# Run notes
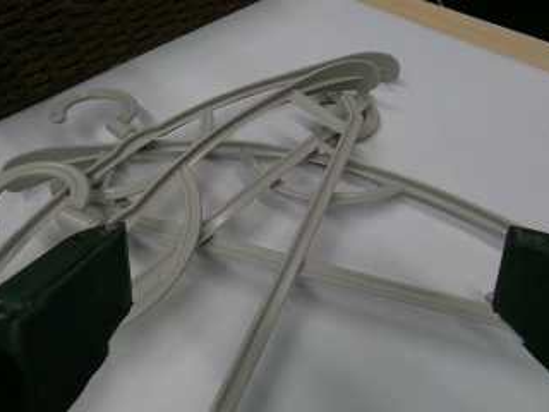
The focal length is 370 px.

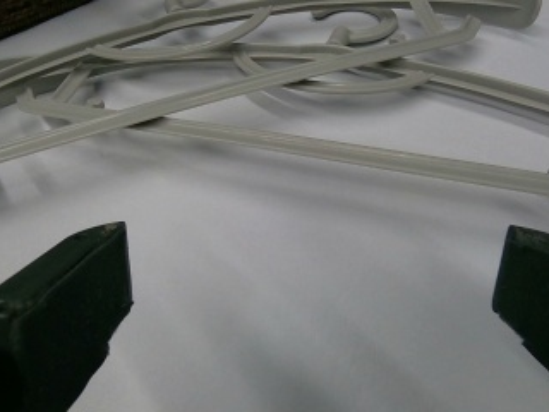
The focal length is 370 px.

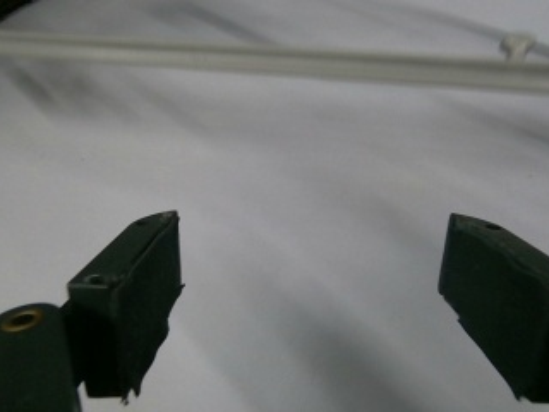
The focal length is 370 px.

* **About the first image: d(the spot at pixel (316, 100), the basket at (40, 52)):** 9.4 inches
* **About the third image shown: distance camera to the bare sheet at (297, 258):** 6.3 inches
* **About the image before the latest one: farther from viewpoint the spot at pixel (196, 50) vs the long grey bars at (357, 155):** the spot at pixel (196, 50)
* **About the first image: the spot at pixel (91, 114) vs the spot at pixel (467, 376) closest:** the spot at pixel (467, 376)
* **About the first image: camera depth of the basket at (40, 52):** 12.5 inches
